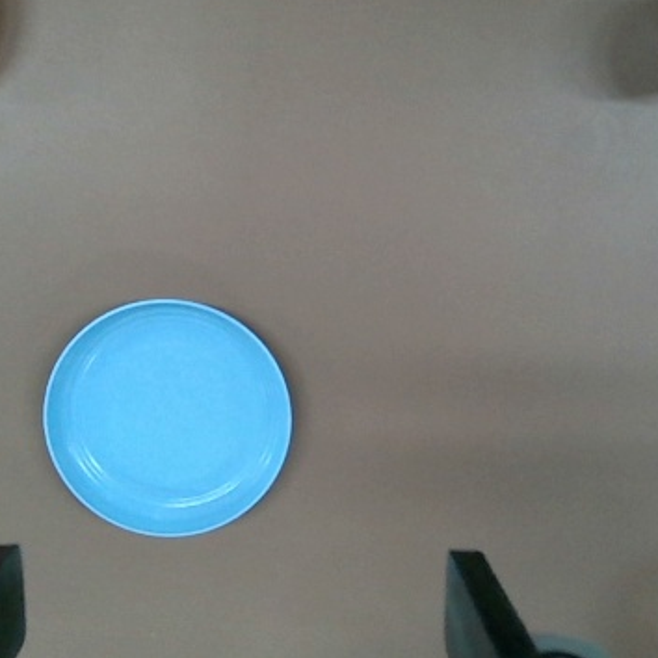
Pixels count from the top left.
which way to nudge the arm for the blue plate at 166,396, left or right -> Left, no doubt.
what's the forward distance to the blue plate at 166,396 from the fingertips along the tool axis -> About 0.429m along the axis.
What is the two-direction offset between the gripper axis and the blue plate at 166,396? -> Move 0.087m to the left and 0.066m down.
